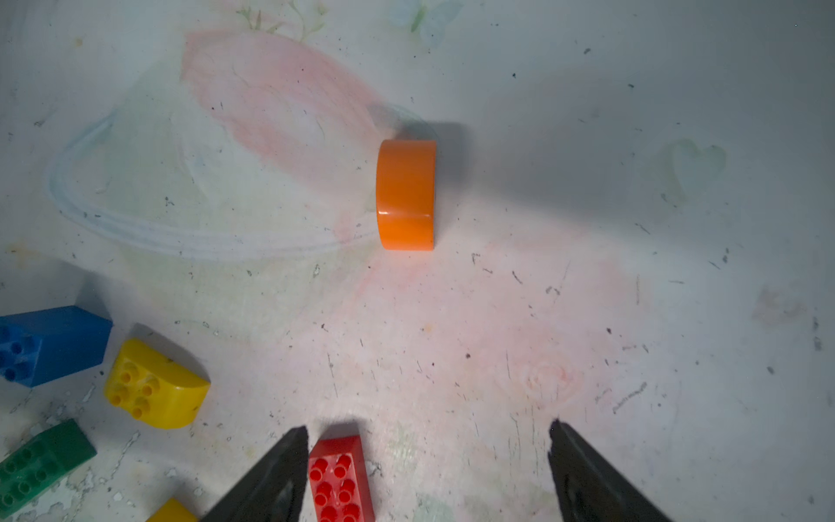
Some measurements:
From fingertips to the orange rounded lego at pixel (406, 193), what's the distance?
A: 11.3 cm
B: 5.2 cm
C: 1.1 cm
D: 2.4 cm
A: 11.3 cm
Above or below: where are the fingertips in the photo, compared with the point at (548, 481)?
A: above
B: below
A: above
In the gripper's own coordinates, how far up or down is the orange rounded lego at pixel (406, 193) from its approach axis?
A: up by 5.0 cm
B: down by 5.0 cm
A: up by 5.0 cm
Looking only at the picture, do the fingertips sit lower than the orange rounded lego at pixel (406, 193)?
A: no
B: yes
B: yes
